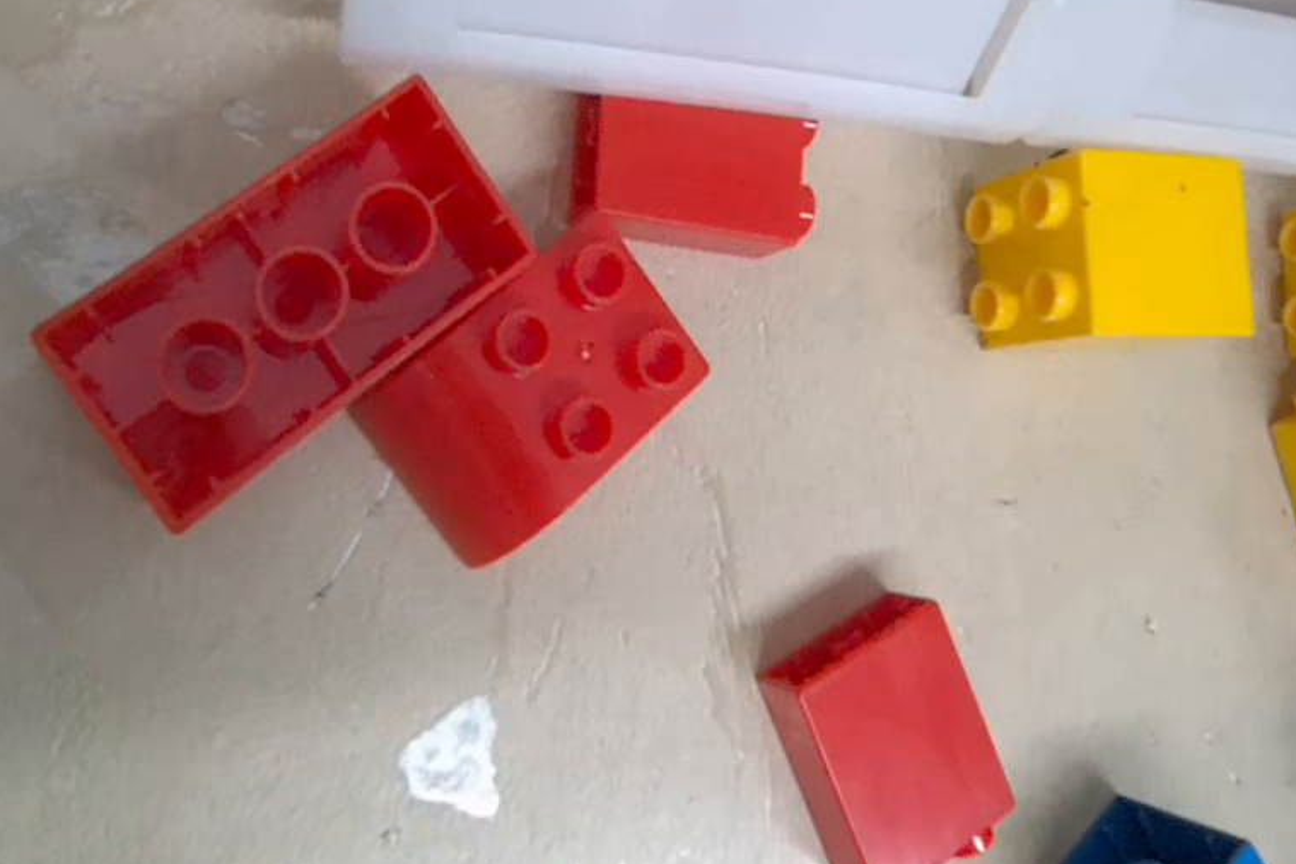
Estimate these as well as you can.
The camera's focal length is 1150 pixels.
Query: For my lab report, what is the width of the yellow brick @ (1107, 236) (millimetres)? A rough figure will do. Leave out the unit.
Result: 31
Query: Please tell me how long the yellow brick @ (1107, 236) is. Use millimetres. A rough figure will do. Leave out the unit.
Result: 49
